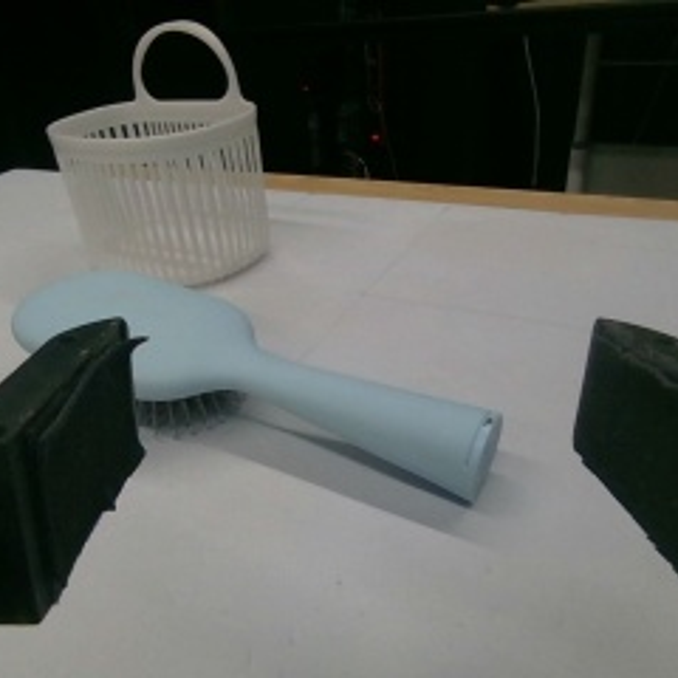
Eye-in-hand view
> Which side of the frame, left or right, is free of the handle located at x=139, y=52?
Right
> A helper must lay a rope straight from the camera to one object. Which requires the longest rope, the handle located at x=139, y=52 or the brush located at x=430, y=433?
The handle
> Would the handle located at x=139, y=52 need a longer hook than the brush located at x=430, y=433 to pull it in to the camera?
Yes
> Were the handle located at x=139, y=52 swapped with the brush located at x=430, y=433, would the handle located at x=139, y=52 move toward the left side of the frame?
No
> For a loop over y counting down from height-1 in top-left-origin pixel coordinates, which is reached first, the handle located at x=139, y=52 or the brush located at x=430, y=433?
The brush
